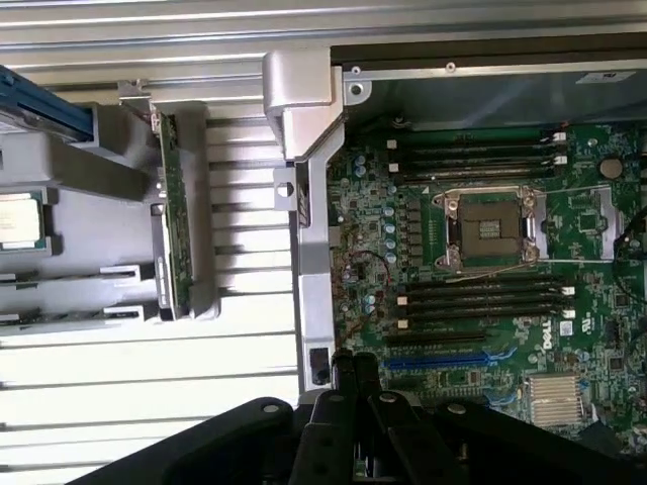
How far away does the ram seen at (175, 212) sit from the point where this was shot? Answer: 12.2 inches
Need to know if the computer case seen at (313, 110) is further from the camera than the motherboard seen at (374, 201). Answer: no
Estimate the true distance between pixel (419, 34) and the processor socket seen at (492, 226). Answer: 7.5 inches
